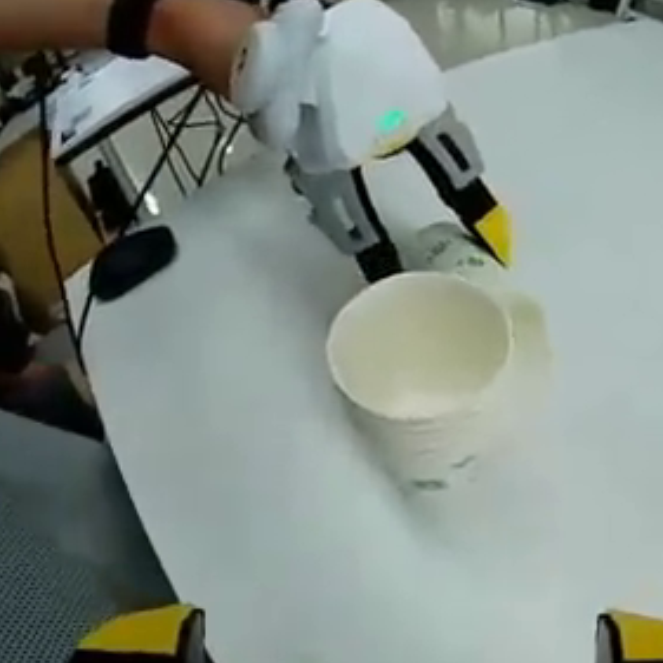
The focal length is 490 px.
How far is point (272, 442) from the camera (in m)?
0.31
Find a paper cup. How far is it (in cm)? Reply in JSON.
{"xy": [418, 348], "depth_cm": 22.7}
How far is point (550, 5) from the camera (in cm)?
315.1
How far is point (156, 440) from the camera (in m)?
0.32
